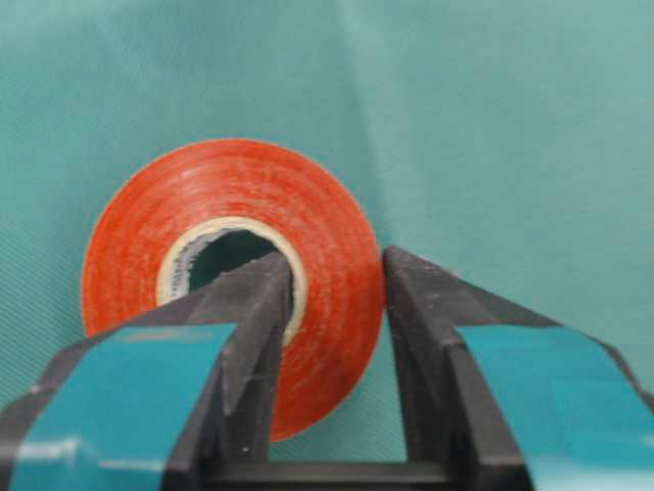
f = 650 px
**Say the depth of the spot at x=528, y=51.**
18.4 cm

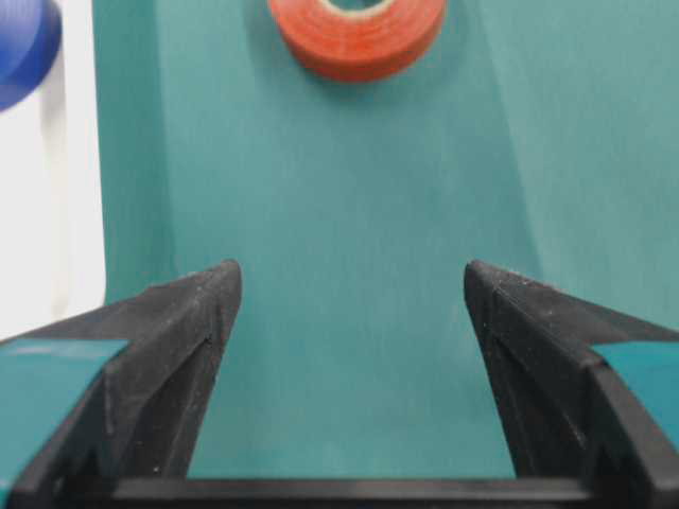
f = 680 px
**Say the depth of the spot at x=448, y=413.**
25.0 cm

